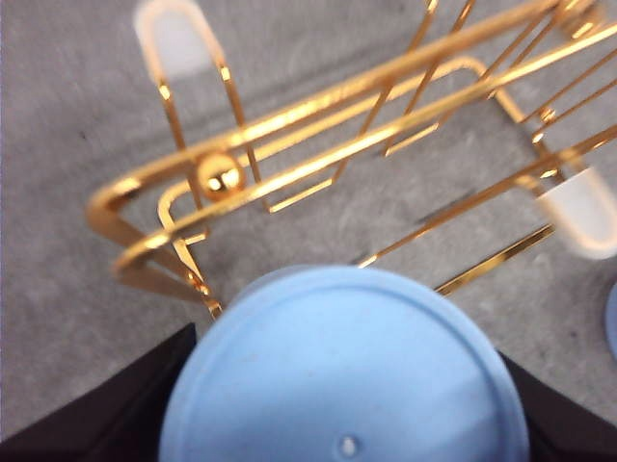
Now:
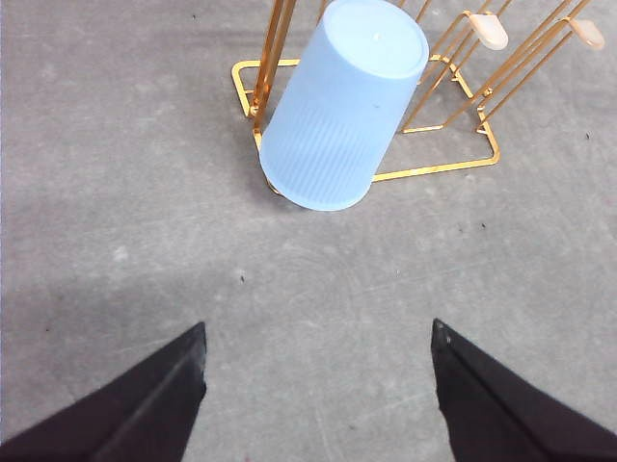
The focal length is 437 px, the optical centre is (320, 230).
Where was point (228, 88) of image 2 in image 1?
hidden
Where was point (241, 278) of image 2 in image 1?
out of view
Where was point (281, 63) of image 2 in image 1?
hidden
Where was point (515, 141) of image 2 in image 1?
[598, 170]
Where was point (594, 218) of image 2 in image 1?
out of view
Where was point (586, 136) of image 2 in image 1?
out of view
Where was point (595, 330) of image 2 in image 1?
out of view
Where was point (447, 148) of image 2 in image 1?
[499, 224]
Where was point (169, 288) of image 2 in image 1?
out of view
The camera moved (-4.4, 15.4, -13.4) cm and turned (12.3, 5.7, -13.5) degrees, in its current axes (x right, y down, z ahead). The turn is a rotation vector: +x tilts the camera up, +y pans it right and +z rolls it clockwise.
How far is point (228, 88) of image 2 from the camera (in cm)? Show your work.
Match in image 1: hidden, so can't triangulate
Depth by eye ≈ 36.7 cm
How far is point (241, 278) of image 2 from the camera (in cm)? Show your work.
Match in image 1: out of view, so can't triangulate
Depth by eye ≈ 30.5 cm
